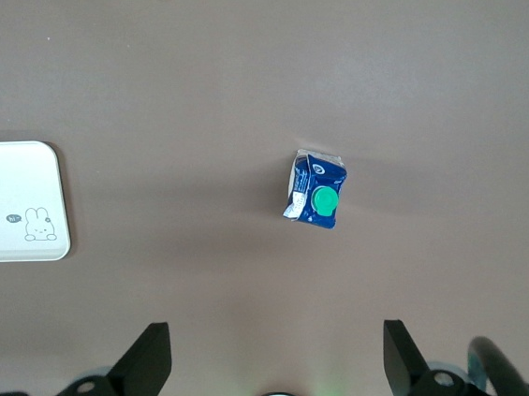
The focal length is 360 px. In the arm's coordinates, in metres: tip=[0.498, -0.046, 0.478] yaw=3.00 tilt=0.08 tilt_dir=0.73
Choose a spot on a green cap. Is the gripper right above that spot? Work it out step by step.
Green cap: pixel (324, 198)
Where the gripper would land: (301, 203)
Gap right in the picture ≈ 0.028 m
Gap up in the picture ≈ 0.005 m
Picture right, in the arm's axes = (cos(yaw), sin(yaw)) = (cos(3.00), sin(3.00)) = (-0.990, 0.141)
Picture up, in the arm's axes = (-sin(yaw), cos(yaw)) = (-0.141, -0.990)
Move = gap right × picture right + gap up × picture up = 0.028 × (-0.990, 0.141) + 0.005 × (-0.141, -0.990) = (-0.028, -0.001) m
Goal = tip + move = (0.498, -0.046) + (-0.028, -0.001) = (0.470, -0.047) m
Length of the move = √((-0.028)² + (-0.001)²) = 0.028 m
Lined up (within 0.02 m)? 0.028 ≥ 0.02, so no
